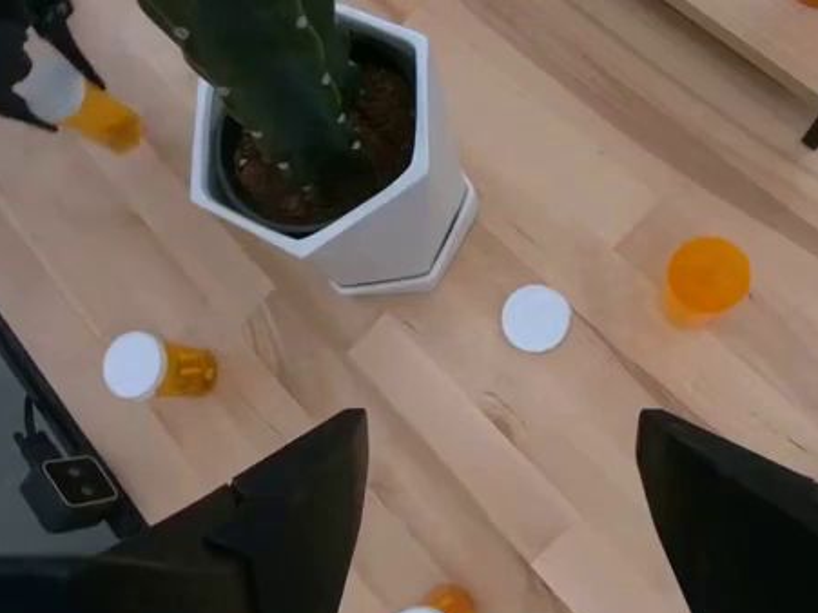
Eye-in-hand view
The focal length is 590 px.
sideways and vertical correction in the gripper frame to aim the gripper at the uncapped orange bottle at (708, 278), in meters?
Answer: right 0.125, down 0.028
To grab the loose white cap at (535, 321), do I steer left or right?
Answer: right
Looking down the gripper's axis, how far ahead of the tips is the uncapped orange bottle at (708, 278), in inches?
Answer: 8.2
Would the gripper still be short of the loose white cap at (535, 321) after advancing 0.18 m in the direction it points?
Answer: Yes
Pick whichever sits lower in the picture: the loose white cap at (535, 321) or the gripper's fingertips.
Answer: The gripper's fingertips
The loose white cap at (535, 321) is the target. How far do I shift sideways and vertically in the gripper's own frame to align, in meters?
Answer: right 0.044, down 0.077
